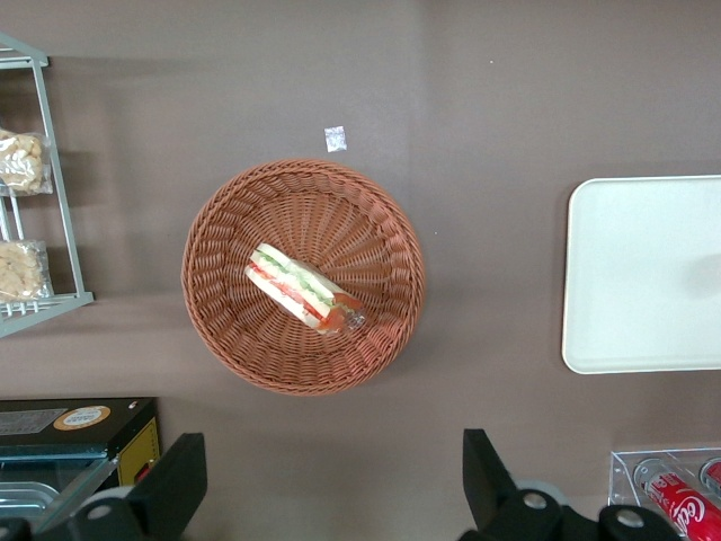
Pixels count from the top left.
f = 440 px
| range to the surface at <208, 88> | 54.1 cm. |
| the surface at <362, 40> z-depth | 53.0 cm. |
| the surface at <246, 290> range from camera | 57.7 cm. |
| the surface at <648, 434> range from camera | 62.9 cm. |
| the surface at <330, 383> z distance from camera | 55.3 cm. |
